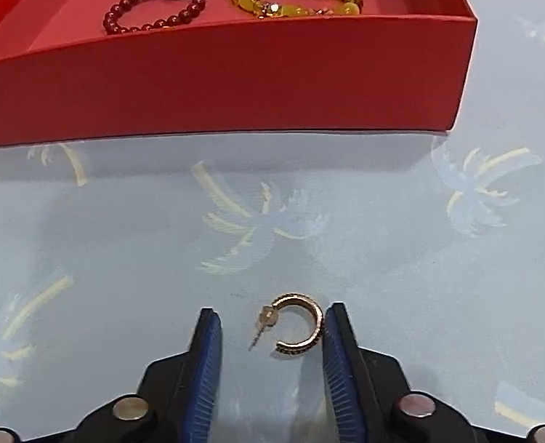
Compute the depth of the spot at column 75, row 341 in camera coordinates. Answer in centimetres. 13.2
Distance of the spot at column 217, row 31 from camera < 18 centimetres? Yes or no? Yes.
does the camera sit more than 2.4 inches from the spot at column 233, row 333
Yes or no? Yes.
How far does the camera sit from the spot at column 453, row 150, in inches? 6.3
